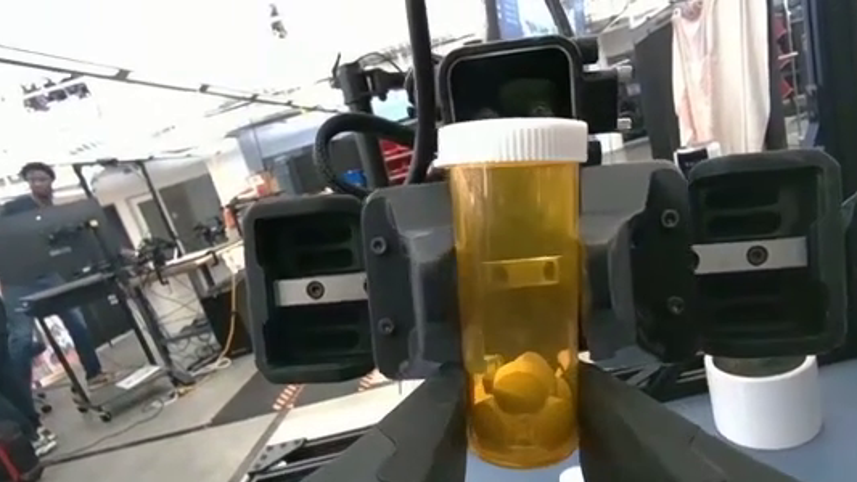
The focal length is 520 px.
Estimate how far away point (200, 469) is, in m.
2.49
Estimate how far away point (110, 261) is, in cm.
352.8
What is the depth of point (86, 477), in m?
2.75
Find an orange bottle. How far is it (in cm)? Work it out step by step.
Position in the image: (515, 298)
Edge pixels: (505, 466), (512, 119)
Span in the image = sqrt((512 - 505)**2 + (466 - 119)**2) = 347 px
True span ~ 6.4 cm
Distance from the camera = focal length * true span / span in the image = 520 * 6.4 / 347 = 9.6 cm
